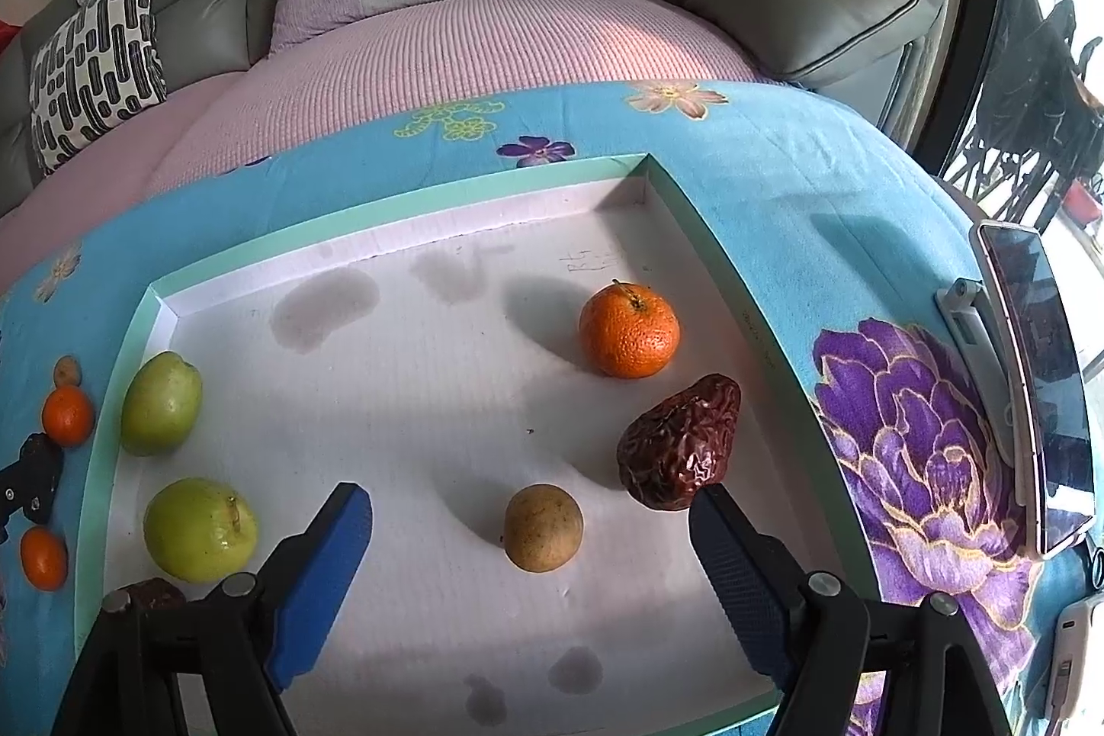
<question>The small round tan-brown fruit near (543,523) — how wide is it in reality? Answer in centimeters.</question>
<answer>2 cm</answer>
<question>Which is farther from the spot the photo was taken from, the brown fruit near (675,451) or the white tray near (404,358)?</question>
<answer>the white tray</answer>
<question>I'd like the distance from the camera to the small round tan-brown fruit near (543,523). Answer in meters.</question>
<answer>0.13 m</answer>
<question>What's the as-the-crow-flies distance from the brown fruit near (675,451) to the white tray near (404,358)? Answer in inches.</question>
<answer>5 in</answer>
